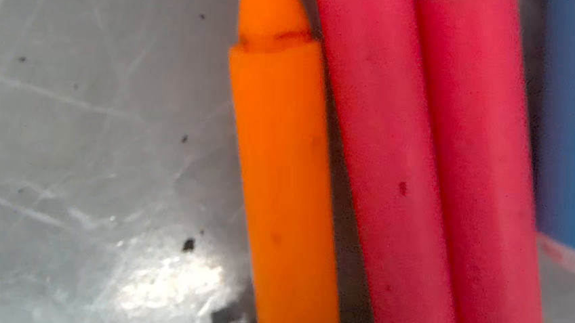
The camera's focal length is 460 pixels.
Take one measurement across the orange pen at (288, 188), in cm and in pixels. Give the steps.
Physical span ≈ 1.4 cm
Opposite edges: (243, 192), (329, 185)
Apparent span = √((329 - 243)² + (192 - 185)²) = 86 px
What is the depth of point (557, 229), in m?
0.075
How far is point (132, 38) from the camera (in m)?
0.082
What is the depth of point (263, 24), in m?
0.068
